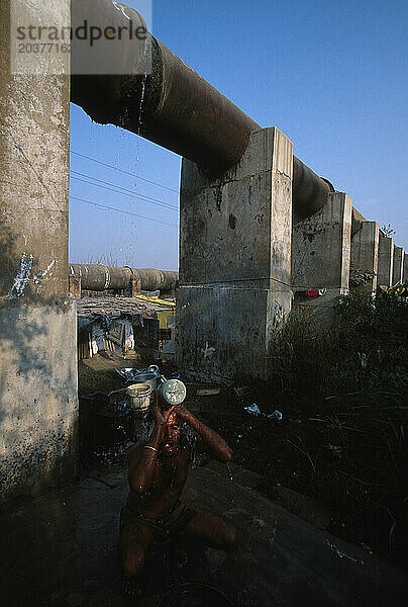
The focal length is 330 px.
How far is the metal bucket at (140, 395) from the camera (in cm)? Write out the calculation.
Endpoints: (139, 383), (139, 411)
True span ~ 32.5 cm
Span in pixels = 411 - 383 = 28 px
Depth = focal length * true span / span in pixels = 330 * 32.5 / 28 = 383.0 cm
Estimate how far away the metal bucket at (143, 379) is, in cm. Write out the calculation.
Endpoints: (129, 380), (156, 386)
True span ~ 37.9 cm
Span in pixels = sqrt((156 - 129)**2 + (386 - 380)**2) = 28 px
Depth = focal length * true span / span in pixels = 330 * 37.9 / 28 = 446.7 cm
